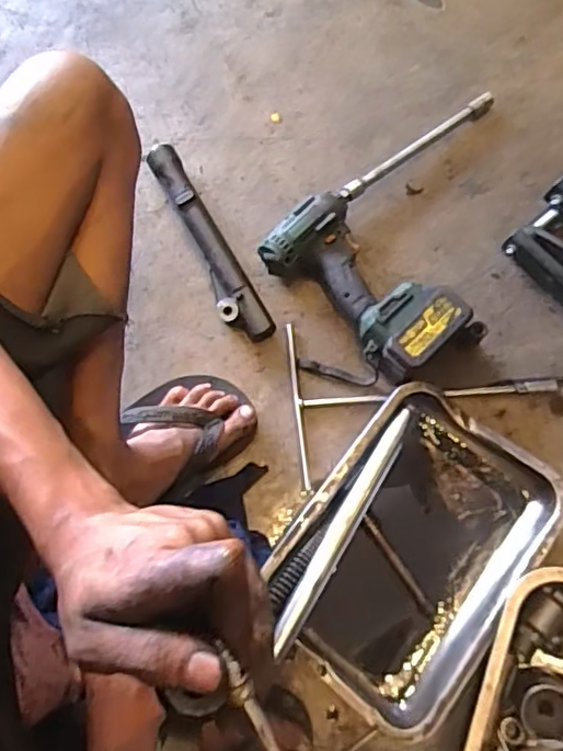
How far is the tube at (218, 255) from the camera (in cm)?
80.5
